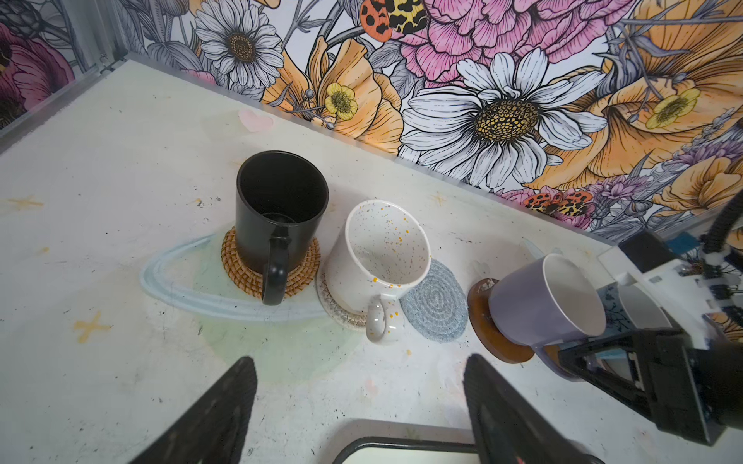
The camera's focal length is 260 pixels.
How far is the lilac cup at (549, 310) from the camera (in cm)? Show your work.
Physical size ≈ 10.9 cm
Edges: (525, 345), (579, 269)
Size in the image = √((579 - 525)² + (345 - 269)²) = 93 px
Distance = focal length × physical size / size in the image = 260 × 10.9 / 93 = 30.5 cm
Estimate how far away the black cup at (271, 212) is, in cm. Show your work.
Physical size ≈ 11.6 cm
Edges: (249, 267), (296, 155)
Size in the image = √((296 - 249)² + (267 - 155)²) = 121 px
Distance = focal length × physical size / size in the image = 260 × 11.6 / 121 = 24.9 cm
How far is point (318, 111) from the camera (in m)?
0.475
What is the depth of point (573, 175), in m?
0.538
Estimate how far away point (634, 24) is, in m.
0.348
